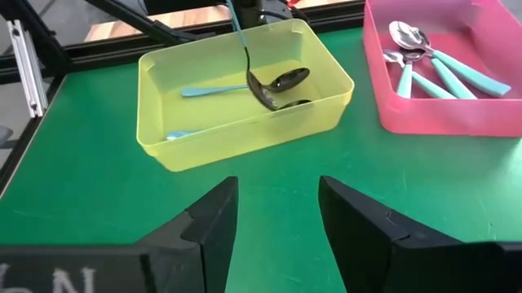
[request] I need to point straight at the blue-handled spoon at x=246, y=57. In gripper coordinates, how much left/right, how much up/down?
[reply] left: 1.2 in and up: 1.5 in
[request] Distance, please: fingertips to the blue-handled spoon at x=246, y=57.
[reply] about 13.6 in
